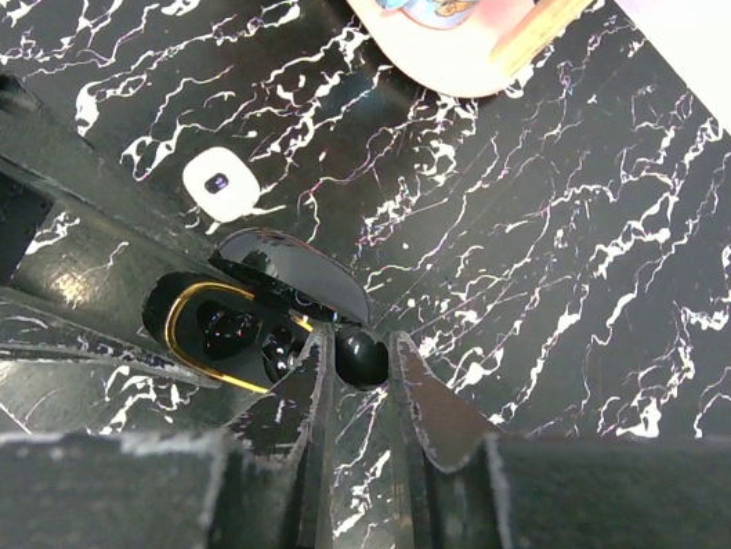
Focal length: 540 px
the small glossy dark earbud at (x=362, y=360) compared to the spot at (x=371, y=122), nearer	the small glossy dark earbud at (x=362, y=360)
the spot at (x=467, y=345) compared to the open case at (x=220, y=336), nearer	the open case at (x=220, y=336)
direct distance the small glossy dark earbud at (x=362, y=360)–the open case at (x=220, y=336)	3.7 centimetres
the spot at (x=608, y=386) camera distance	49.5 centimetres
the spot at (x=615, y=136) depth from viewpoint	56.4 centimetres
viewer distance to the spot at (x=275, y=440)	7.6 centimetres
